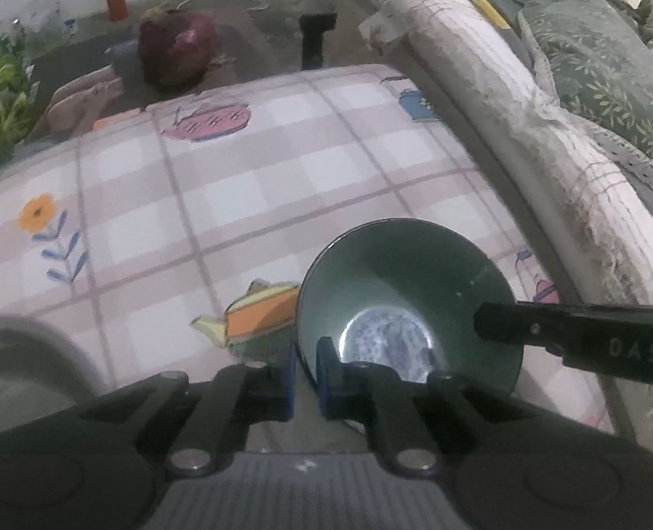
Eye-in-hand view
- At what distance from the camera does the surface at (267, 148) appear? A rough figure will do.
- 28 cm
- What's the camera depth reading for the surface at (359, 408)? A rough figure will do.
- 10 cm
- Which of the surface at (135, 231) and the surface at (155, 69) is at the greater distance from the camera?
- The surface at (155, 69)
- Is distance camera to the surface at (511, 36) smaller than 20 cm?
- No
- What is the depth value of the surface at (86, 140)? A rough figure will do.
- 28 cm
